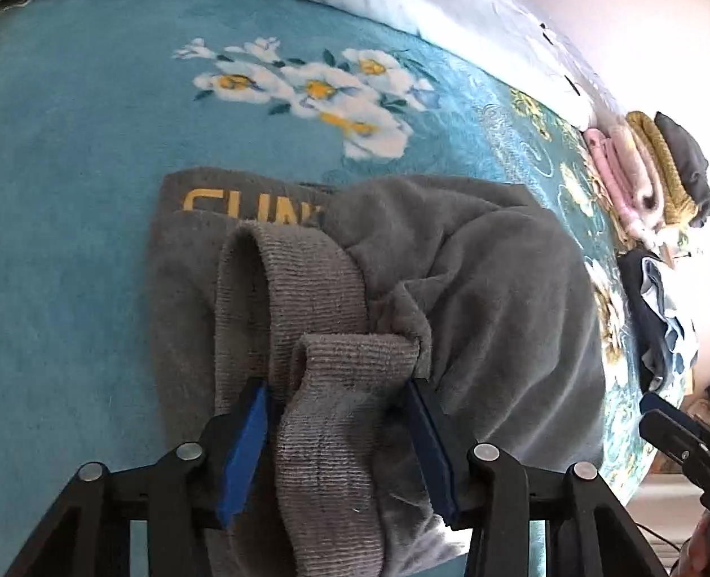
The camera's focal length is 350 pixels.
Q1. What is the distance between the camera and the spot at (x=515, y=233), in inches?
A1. 6.2 in, roughly.

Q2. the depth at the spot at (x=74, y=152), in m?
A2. I'd say 0.145 m.

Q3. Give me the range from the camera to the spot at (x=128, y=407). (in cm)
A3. About 13.0 cm from the camera.

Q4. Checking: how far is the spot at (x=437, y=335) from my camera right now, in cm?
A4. That's 13.2 cm.

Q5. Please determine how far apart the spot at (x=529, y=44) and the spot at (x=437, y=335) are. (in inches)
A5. roughly 25.6 in

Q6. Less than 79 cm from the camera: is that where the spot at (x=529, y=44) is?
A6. yep

